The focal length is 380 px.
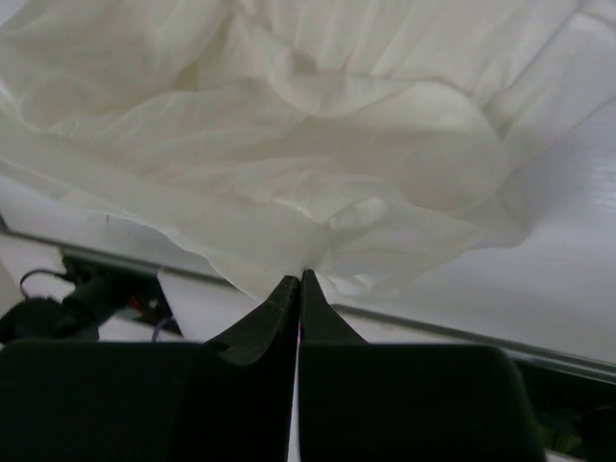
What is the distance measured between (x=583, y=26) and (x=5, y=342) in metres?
0.596

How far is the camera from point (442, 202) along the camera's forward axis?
285 millimetres

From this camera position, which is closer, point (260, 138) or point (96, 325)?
point (260, 138)

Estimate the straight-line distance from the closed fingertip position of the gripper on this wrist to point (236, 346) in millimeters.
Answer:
75

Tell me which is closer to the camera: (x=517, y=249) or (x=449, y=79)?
(x=449, y=79)

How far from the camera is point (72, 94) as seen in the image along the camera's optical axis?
30.2cm

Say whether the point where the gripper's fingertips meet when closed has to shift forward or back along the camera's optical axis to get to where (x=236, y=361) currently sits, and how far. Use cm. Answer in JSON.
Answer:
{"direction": "back", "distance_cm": 10.9}

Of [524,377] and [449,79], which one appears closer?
[449,79]

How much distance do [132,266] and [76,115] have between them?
25.8 centimetres

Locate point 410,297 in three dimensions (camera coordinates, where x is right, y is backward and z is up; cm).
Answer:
(8.9, -35.8, -6.6)

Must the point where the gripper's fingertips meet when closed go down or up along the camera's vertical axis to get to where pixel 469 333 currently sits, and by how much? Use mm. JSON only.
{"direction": "down", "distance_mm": 80}

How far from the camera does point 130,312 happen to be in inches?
22.30

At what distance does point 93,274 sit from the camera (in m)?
0.549

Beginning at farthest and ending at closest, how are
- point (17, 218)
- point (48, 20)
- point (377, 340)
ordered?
point (17, 218), point (377, 340), point (48, 20)

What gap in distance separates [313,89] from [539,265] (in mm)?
219

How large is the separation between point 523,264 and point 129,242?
45.6 centimetres

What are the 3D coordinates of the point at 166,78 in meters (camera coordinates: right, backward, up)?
(-0.124, -0.309, 0.123)

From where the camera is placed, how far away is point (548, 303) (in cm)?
30.5

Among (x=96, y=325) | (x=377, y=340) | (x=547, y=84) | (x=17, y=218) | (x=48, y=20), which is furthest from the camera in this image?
(x=17, y=218)

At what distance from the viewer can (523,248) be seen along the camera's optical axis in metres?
0.290

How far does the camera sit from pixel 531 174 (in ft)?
0.853

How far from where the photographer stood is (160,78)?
12.19 inches

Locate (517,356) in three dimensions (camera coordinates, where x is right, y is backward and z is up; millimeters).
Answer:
(183, -340, -117)

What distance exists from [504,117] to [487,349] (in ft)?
0.828

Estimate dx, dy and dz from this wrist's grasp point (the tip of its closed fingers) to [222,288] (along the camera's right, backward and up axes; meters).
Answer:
(-0.108, -0.309, -0.054)

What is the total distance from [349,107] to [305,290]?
196 mm

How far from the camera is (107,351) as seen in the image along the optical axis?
3.4 cm
